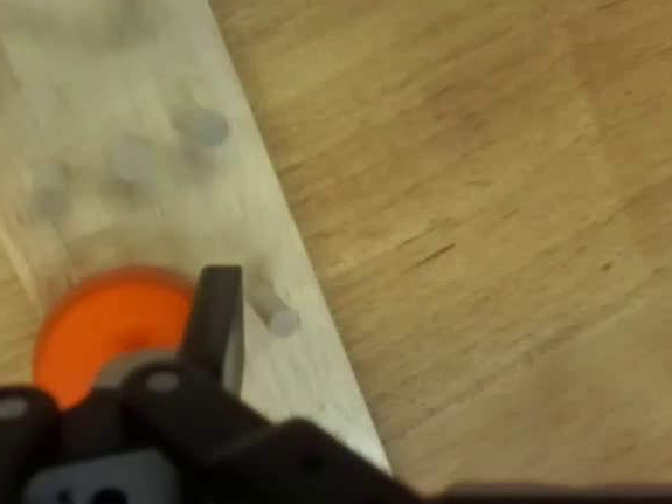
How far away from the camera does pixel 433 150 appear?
19.5 centimetres

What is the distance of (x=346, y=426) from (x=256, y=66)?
85 millimetres

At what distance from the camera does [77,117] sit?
0.523 feet

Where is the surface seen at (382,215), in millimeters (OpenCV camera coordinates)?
(11, -8, 195)

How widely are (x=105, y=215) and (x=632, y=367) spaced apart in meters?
0.14

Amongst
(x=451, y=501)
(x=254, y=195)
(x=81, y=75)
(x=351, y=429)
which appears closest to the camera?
(x=451, y=501)

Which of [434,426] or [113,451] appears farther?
[434,426]

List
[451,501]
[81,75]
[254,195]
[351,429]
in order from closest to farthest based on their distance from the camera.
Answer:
[451,501]
[81,75]
[254,195]
[351,429]

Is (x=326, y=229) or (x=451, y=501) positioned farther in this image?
(x=326, y=229)

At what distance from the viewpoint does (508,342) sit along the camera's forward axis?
21.4cm

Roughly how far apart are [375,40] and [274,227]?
4.6 cm

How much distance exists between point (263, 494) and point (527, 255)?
134 mm

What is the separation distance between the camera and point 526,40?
19.5 centimetres

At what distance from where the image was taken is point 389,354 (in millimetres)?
205

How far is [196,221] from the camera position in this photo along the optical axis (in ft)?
0.57

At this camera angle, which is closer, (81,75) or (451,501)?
(451,501)

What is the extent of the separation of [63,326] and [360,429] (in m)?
0.07

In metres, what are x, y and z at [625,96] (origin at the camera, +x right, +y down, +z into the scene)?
(0.070, -0.038, 0.207)

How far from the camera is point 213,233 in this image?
0.575 feet

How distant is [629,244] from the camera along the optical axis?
218mm

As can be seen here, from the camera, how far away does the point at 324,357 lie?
0.20 meters

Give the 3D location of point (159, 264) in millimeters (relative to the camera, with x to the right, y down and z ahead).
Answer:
(-36, 3, 174)
